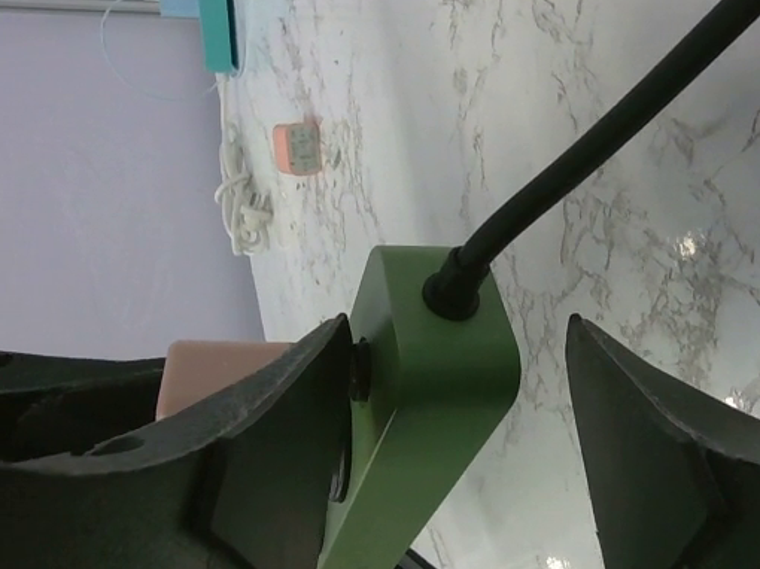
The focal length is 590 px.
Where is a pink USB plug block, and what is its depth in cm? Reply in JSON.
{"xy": [297, 145], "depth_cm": 46.2}
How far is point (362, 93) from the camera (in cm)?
37.6
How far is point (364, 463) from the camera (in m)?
0.139
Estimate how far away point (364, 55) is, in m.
0.364
